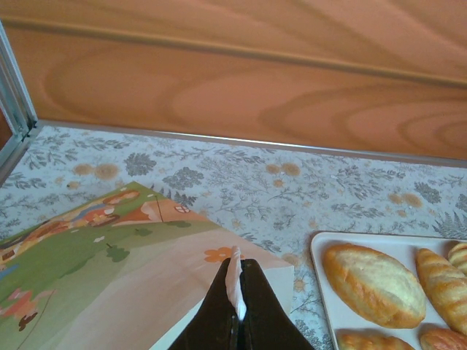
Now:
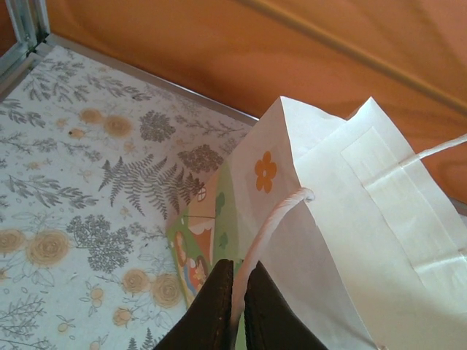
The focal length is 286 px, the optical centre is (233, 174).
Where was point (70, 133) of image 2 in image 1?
[68, 186]
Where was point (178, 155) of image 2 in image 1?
[163, 181]
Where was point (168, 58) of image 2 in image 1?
[137, 110]
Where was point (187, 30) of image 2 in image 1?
[145, 82]
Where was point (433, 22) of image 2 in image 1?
[327, 15]
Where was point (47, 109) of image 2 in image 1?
[45, 173]
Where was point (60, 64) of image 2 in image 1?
[50, 138]
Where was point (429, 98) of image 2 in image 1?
[357, 74]
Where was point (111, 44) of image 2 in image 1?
[88, 113]
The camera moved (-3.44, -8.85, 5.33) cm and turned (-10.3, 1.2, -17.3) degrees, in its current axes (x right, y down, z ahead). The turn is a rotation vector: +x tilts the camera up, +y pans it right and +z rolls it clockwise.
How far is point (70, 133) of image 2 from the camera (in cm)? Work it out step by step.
Same point in image 1: (68, 186)
Lens distortion: small
Without the rotation = (68, 186) rotated by (10.3, -1.2, 17.3) degrees = (68, 82)
Disparity in y = 82 - 133 = -51 px
Pixels from centre = 82 - 174 = -92 px
Depth = (focal length · move down - pixels from centre · move ahead) / disparity = (286 · (-8.85) - (-92) · 5.33) / (-51) = (-2531.1 - (-490.36)) / (-51) = -2040.74 / (-51) = 40.0 cm
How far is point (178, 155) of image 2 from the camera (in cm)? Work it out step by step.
Same point in image 1: (163, 181)
Lens distortion: small
Without the rotation = (163, 181) rotated by (10.3, -1.2, 17.3) degrees = (164, 107)
Disparity in y = 107 - 155 = -48 px
Pixels from centre = 107 - 174 = -67 px
Depth = (focal length · move down - pixels from centre · move ahead) / disparity = (286 · (-8.85) - (-67) · 5.33) / (-48) = (-2531.1 - (-357.11)) / (-48) = -2173.99 / (-48) = 45.3 cm
